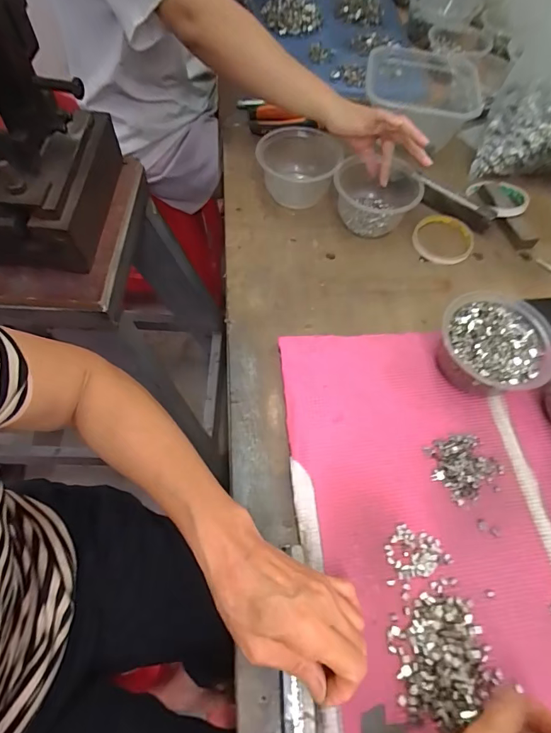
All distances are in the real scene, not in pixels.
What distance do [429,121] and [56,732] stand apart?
0.91 m

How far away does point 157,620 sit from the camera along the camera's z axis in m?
0.51

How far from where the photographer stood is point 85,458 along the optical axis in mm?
952

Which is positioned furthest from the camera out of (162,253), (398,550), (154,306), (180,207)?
(154,306)

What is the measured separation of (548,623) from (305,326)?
36.0cm

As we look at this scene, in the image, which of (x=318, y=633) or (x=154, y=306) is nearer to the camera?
(x=318, y=633)

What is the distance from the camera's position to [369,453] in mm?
405

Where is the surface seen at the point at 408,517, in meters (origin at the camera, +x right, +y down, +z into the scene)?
(0.124, 0.140, 0.375)

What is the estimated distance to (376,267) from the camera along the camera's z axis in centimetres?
53.8

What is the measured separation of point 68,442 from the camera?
963 mm

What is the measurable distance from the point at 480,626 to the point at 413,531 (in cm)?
8.6

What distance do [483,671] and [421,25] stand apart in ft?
3.37

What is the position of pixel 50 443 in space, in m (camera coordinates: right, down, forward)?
(-0.514, 0.176, 0.936)

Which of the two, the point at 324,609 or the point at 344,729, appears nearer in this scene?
the point at 324,609

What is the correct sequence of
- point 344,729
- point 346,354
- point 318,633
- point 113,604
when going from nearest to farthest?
1. point 318,633
2. point 344,729
3. point 346,354
4. point 113,604

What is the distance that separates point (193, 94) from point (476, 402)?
83.1 centimetres

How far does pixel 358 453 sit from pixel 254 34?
0.53 meters

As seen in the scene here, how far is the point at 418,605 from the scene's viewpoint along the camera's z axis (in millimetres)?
338

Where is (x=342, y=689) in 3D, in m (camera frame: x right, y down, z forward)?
(0.045, 0.215, 0.267)

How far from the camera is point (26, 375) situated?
0.30 m

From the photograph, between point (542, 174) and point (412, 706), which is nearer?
point (412, 706)

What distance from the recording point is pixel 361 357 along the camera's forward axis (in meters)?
0.45

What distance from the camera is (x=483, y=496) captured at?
1.267 feet
